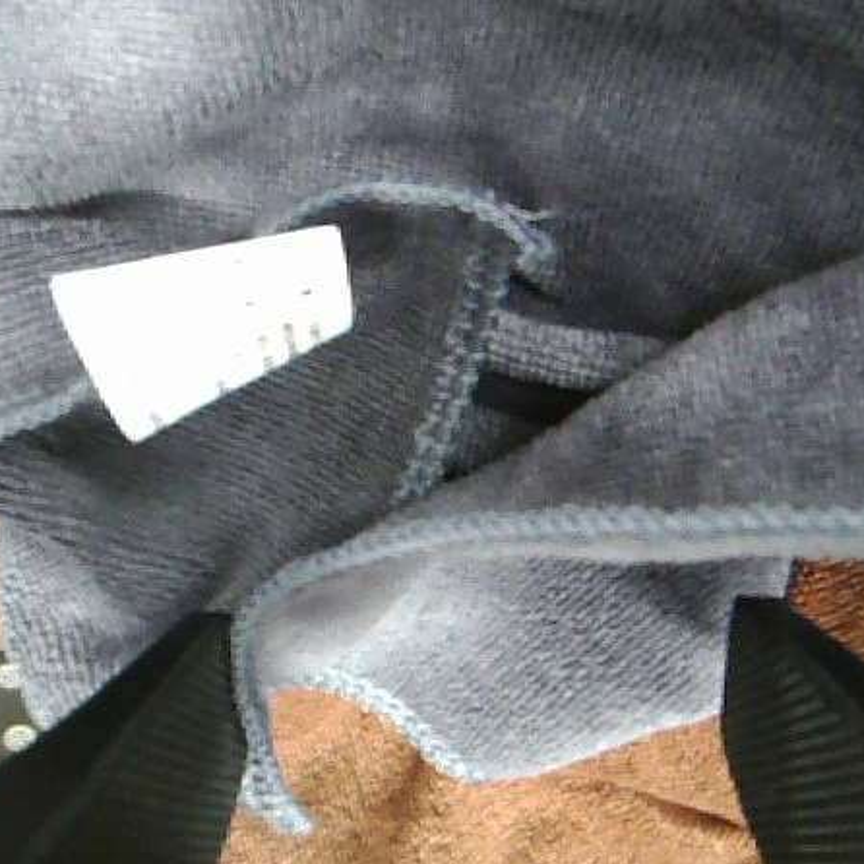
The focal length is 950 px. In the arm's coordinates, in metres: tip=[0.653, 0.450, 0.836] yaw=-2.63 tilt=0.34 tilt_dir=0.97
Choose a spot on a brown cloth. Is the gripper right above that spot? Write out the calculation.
Brown cloth: pixel (415, 843)
Where the gripper would land: (516, 574)
Offset right in the image: about -0.014 m
Offset up in the image: about -0.058 m
Image right, in the arm's axes = (cos(yaw), sin(yaw)) = (cos(-2.63), sin(-2.63)) = (-0.872, -0.490)
Image up, in the arm's axes = (-sin(yaw), cos(yaw)) = (0.490, -0.872)
Move = offset right * image right + offset up * image up = -0.014 * (-0.872, -0.490) + (-0.058) * (0.490, -0.872) = (-0.016, 0.057) m
New position = tip + move = (0.653, 0.450) + (-0.016, 0.057) = (0.637, 0.507) m
Length of the move = sqrt((-0.016)^2 + 0.057^2) = 0.059 m
Lined up (within 0.02 m)? 0.059 >= 0.02, so no
